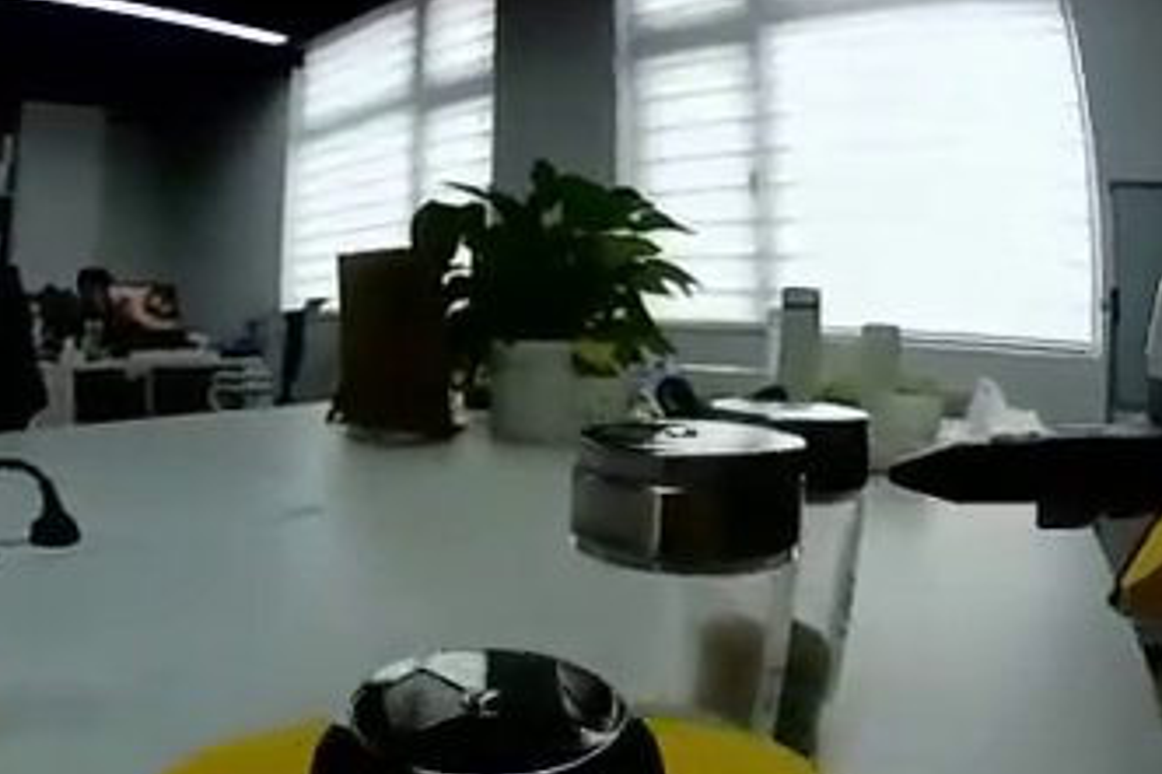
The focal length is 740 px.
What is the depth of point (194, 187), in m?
4.803
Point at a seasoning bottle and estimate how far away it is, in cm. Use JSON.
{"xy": [691, 506], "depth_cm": 14.5}
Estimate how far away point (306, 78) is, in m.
4.039
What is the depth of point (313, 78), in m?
4.004
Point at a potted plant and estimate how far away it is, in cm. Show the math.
Location: (558, 267)
Opposite edges: (451, 333), (670, 262)
Size in the image = √((670 − 451)² + (333 − 262)²) = 230 px
True size ≈ 30.1 cm
Distance = focal length × true size ÷ size in the image = 740 × 30.1 ÷ 230 = 96.8 cm
